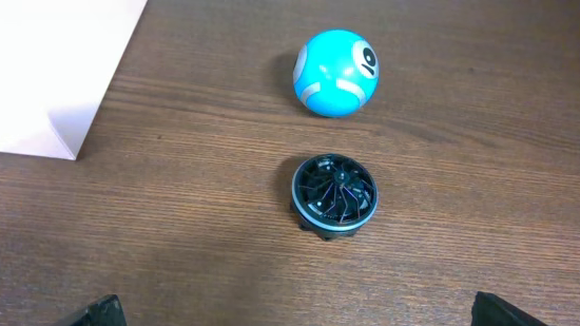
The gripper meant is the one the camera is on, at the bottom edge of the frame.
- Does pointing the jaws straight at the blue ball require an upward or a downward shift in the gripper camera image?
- Up
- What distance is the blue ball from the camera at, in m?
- Approx. 0.224 m
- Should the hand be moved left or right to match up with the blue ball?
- Right
